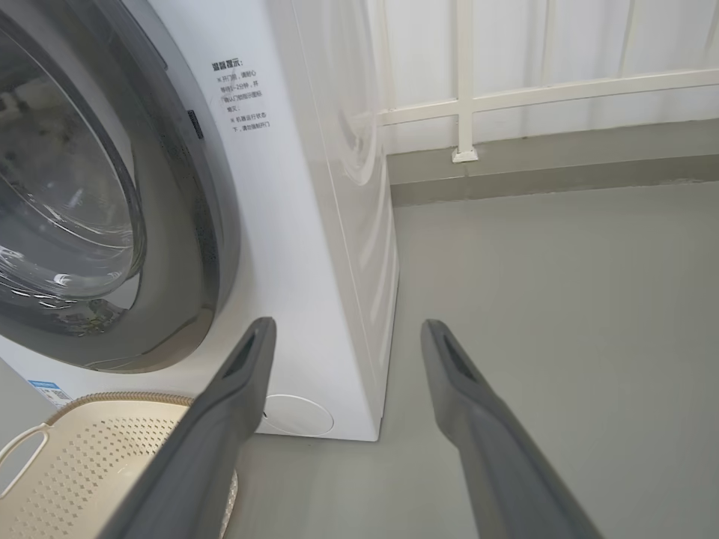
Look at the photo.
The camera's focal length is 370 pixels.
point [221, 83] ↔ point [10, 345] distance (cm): 53
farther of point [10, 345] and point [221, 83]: point [10, 345]
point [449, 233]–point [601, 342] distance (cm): 40
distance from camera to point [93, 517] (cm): 48
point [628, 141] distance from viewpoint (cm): 94
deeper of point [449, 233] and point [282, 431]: point [449, 233]
